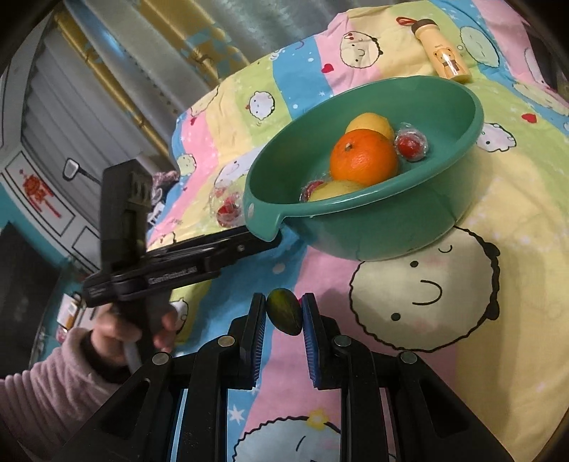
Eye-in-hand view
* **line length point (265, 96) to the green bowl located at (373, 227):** 503 mm
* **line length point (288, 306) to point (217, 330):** 117 mm
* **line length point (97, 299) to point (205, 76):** 1075 mm
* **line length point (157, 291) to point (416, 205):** 160 mm
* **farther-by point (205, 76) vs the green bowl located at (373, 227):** 657 mm
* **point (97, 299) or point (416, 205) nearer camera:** Point (416, 205)
